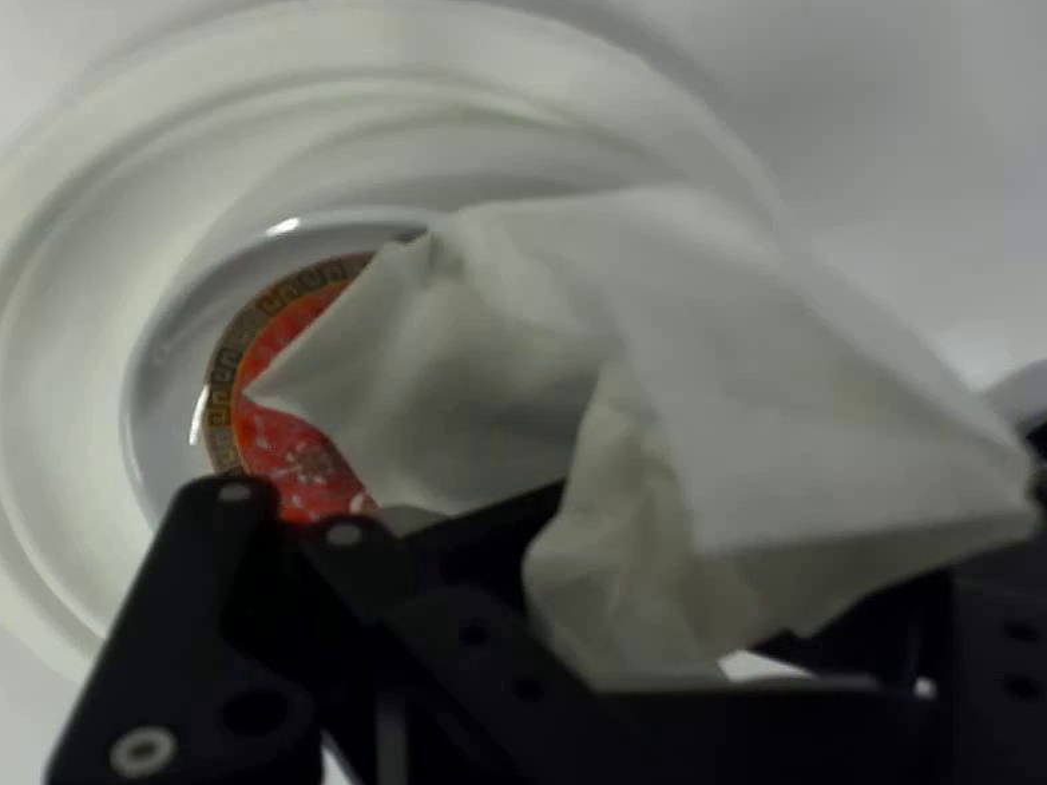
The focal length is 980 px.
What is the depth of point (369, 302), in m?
0.149
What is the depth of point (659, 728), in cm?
8.8
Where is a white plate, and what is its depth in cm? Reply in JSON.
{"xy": [340, 115], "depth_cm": 14.8}
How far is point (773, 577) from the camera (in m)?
0.115
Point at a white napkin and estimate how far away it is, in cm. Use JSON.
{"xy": [602, 339], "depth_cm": 13.8}
